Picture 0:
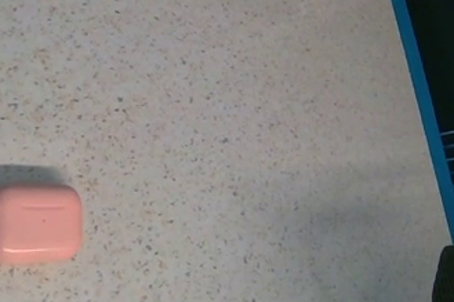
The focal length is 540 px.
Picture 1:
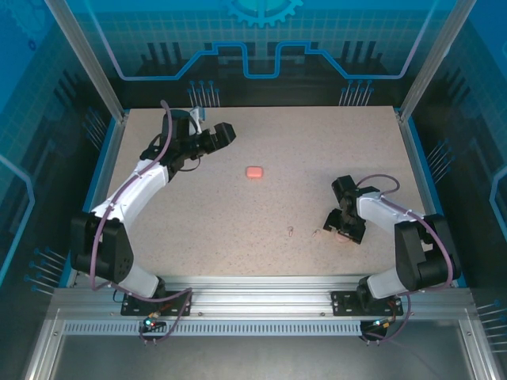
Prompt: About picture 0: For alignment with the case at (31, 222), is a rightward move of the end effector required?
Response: Nope.

